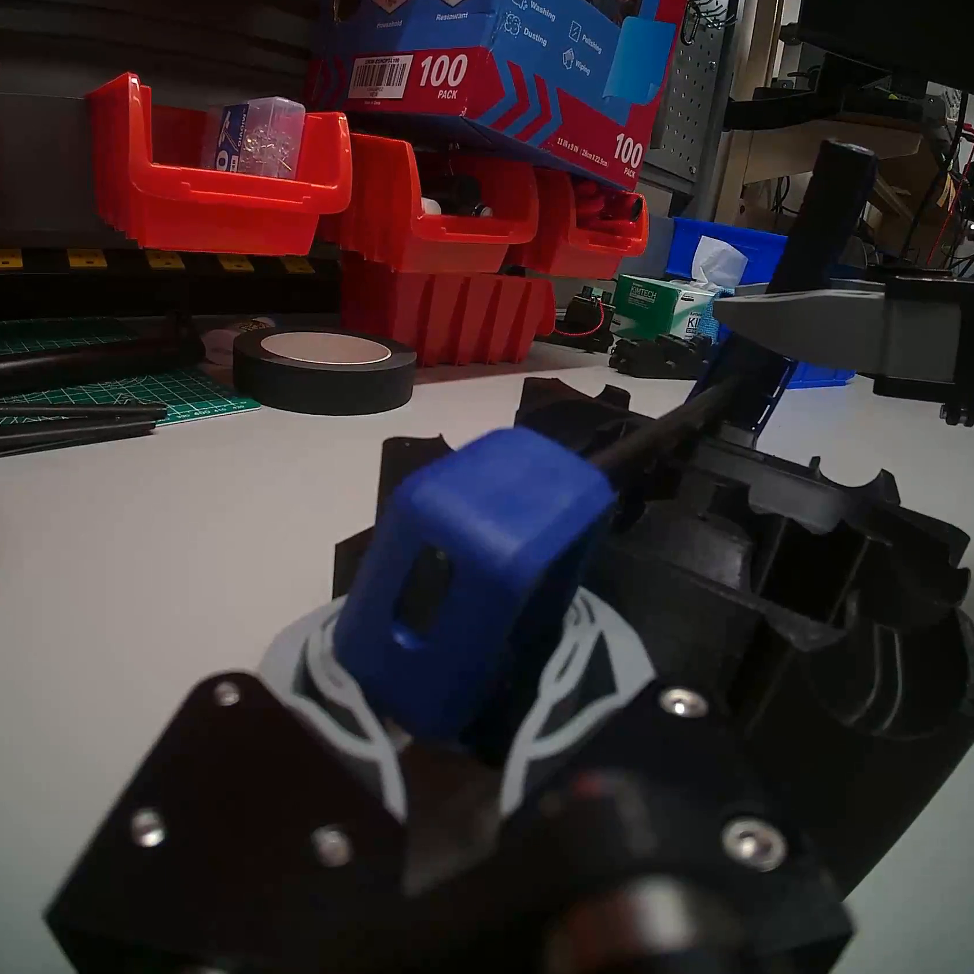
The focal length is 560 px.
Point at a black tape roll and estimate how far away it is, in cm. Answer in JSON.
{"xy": [290, 368], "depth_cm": 29.4}
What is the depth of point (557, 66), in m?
0.299
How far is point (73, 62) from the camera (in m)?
0.309
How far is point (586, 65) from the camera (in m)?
0.314
